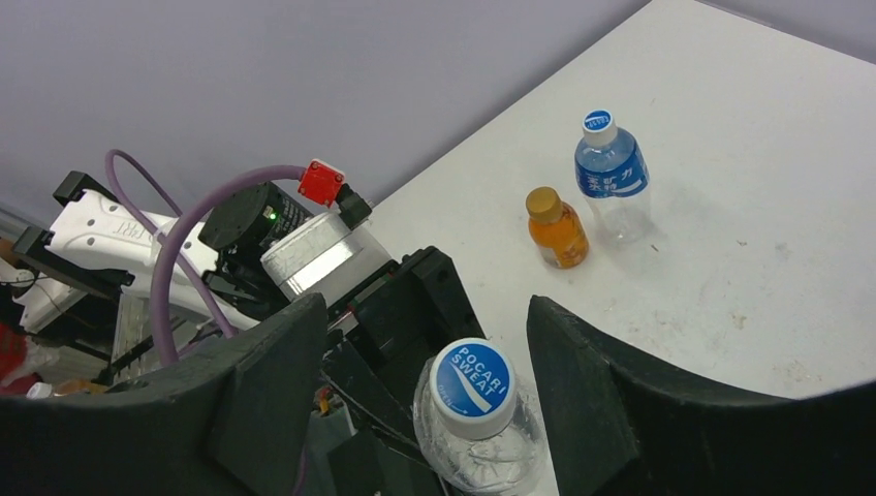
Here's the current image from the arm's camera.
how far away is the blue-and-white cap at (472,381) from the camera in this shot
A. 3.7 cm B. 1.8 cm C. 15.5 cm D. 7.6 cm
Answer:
C.
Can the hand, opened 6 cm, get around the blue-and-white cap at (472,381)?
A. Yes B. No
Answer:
A.
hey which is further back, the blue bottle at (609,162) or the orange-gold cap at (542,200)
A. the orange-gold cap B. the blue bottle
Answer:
A.
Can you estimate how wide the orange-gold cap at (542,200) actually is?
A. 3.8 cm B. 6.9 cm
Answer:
A.
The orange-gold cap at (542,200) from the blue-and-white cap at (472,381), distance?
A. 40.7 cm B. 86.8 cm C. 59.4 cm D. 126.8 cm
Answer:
A.
